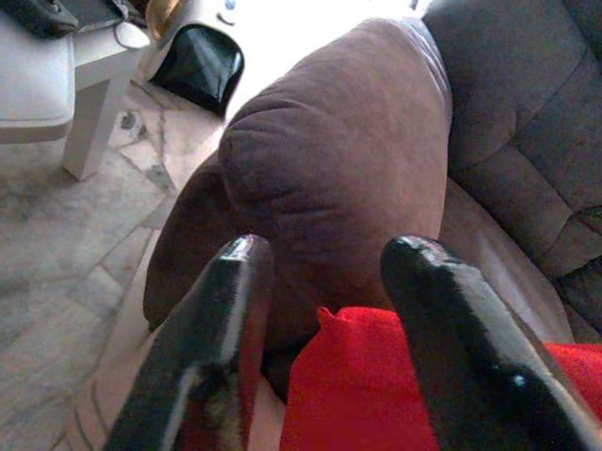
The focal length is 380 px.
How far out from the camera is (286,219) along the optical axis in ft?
0.967

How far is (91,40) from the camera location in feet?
1.549

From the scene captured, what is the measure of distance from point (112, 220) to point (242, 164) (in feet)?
1.915

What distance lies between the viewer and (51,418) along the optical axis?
1.901 feet

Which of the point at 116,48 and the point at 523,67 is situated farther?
the point at 523,67

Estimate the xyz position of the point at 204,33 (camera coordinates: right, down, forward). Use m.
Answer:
(-0.214, -0.440, 0.848)

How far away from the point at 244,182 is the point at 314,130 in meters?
0.068

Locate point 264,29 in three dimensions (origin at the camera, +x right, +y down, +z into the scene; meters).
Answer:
(-0.087, -0.497, 0.940)

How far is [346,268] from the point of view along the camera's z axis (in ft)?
0.999

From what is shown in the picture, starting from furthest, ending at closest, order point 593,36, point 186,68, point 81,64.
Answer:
point 186,68 > point 593,36 > point 81,64

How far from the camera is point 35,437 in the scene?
0.560m

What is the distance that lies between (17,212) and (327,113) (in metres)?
0.645

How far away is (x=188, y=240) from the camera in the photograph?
1.383 feet

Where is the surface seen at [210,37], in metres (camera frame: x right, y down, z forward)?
(-0.203, -0.435, 0.856)

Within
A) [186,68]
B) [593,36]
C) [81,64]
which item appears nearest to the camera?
[81,64]

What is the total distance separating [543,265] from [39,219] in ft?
3.402

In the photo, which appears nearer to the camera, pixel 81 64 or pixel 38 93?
pixel 38 93

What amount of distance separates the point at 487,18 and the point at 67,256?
847 millimetres

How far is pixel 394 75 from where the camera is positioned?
1.329 feet

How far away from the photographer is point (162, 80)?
0.908 m

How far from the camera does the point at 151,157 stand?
87.1 centimetres

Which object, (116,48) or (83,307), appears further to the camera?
(83,307)

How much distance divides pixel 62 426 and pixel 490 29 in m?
0.943
